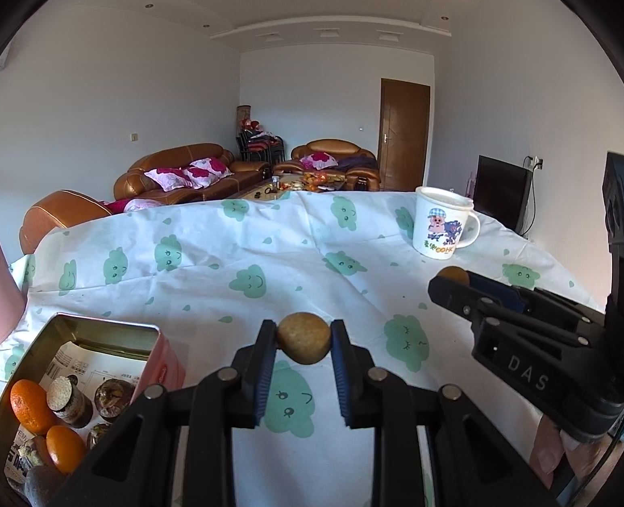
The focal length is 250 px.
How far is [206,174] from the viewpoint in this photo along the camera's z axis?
252.2 centimetres

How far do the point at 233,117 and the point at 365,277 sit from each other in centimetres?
456.4

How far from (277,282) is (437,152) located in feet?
13.90

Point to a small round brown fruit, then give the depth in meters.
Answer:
[303, 338], 0.103 meters

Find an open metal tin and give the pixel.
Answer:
(105, 325)

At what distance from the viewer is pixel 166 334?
0.640 feet

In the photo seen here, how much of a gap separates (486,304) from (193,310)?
249 millimetres

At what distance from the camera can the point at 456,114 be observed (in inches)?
105.59

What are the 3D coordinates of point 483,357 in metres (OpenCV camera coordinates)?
(0.067, 0.039, 0.073)

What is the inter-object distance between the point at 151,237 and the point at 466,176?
11.175ft

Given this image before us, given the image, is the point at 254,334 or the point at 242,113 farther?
the point at 242,113

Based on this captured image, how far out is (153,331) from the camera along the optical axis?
148 millimetres

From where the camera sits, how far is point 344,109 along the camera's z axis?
3.73 meters

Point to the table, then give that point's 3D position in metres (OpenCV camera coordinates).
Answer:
(269, 251), at (-0.061, -0.003, 0.349)

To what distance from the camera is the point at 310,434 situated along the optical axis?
12.9 centimetres

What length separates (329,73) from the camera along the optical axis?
11.411ft

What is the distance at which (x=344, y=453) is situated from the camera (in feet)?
0.38

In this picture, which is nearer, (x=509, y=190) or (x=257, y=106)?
(x=509, y=190)

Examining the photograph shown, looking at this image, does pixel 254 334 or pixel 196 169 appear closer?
pixel 254 334

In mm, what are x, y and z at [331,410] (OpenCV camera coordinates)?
(15, 109, 147)
